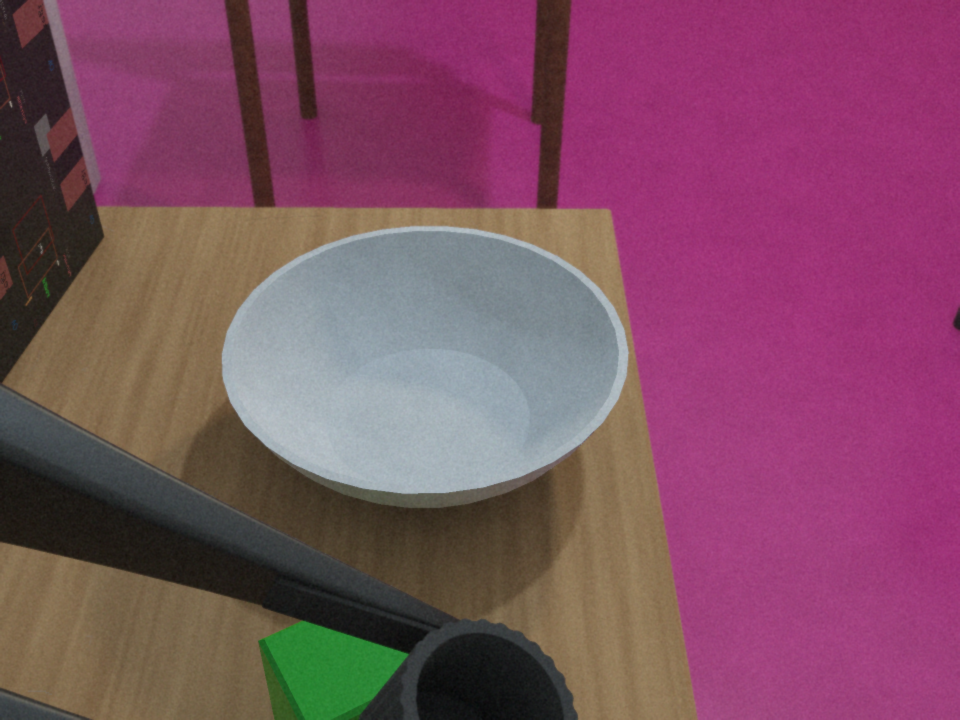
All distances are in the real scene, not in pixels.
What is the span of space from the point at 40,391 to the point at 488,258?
6.64 inches

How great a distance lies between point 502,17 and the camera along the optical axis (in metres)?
2.124

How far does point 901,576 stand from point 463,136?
38.77 inches

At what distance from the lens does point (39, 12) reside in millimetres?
399

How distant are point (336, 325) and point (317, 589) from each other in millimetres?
224

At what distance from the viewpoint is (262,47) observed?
6.622 feet

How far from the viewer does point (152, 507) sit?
0.590ft

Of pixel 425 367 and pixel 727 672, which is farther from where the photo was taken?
pixel 727 672

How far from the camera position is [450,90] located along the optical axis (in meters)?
1.907

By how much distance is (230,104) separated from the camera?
73.29 inches

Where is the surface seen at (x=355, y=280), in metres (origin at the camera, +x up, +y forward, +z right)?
(0.029, 0.409, -0.046)

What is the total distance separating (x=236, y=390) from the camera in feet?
1.136

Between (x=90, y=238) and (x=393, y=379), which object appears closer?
(x=393, y=379)

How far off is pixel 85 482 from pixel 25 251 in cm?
26.1

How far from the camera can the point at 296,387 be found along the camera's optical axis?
38.5cm

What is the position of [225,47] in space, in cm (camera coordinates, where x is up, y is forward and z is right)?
(56.6, 201.7, -46.1)

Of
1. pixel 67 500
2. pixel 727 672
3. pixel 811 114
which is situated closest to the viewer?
pixel 67 500

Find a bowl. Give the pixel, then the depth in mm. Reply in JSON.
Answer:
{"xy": [425, 364], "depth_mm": 407}
